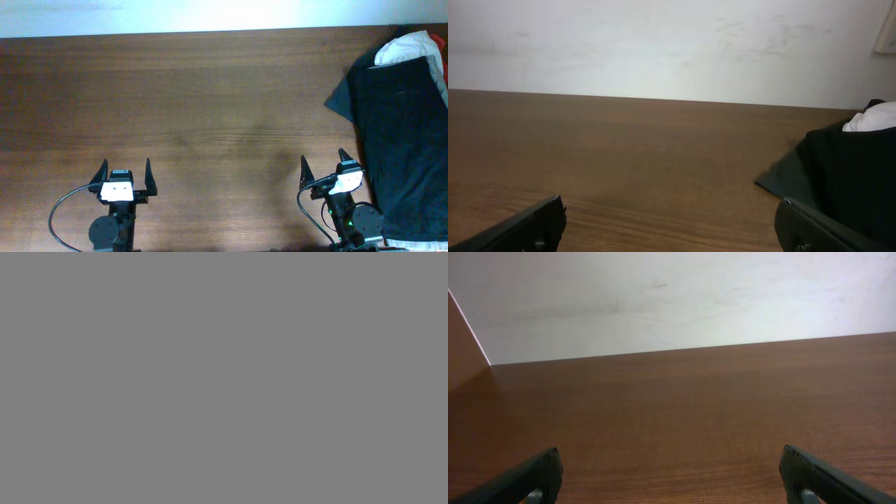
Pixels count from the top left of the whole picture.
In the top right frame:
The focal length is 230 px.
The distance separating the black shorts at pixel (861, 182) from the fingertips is 14.2 inches.
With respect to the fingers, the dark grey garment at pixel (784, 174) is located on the right.
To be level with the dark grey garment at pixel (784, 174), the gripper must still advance 8.8 inches.
